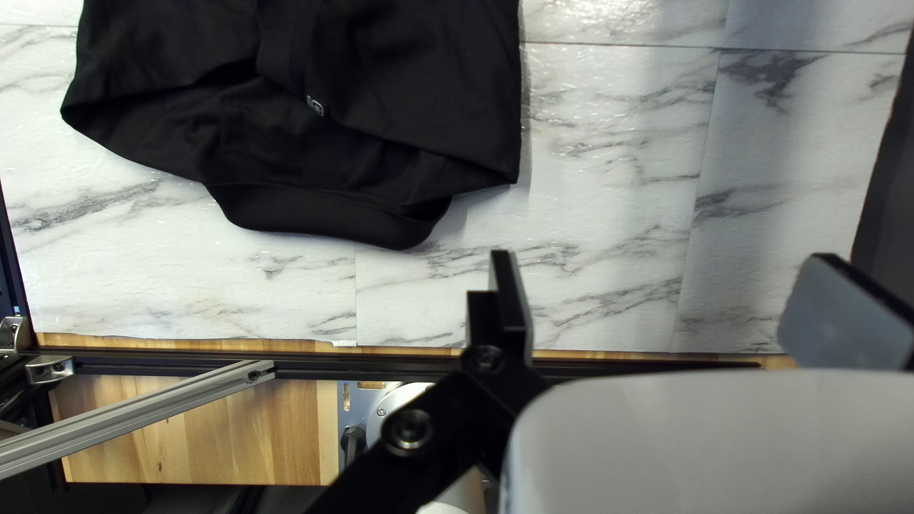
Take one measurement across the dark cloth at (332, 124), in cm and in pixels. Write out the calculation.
Actual size ≈ 35.9 cm
Edges: (70, 124), (519, 124)
Apparent size = 519 − 70 = 449 px
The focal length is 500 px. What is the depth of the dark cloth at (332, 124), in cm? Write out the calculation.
Depth = focal length × actual size / apparent size = 500 × 35.9 / 449 = 40.0 cm
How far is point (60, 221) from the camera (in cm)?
44.4
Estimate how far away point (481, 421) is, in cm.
9.9
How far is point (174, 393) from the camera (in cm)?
41.7
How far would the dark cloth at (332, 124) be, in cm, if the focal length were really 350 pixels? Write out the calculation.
Depth = focal length × actual size / apparent size = 350 × 35.9 / 449 = 28.0 cm
